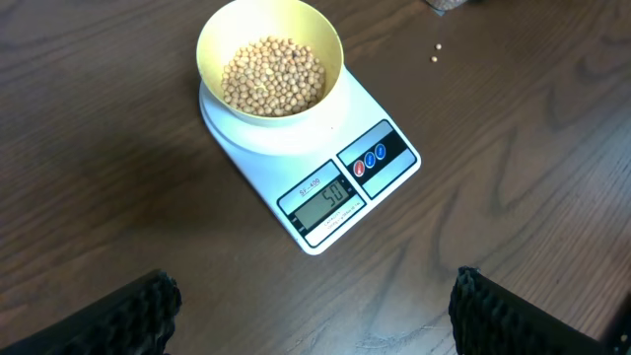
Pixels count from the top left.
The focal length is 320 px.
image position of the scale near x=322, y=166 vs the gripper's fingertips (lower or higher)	higher
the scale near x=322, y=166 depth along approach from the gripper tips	0.205 m
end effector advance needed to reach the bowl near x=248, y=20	0.245 m
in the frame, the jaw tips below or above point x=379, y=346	above
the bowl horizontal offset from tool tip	0.062 m left
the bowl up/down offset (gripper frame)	0.074 m up
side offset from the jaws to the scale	0.004 m right
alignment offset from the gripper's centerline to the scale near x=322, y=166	0.004 m right, 0.050 m down
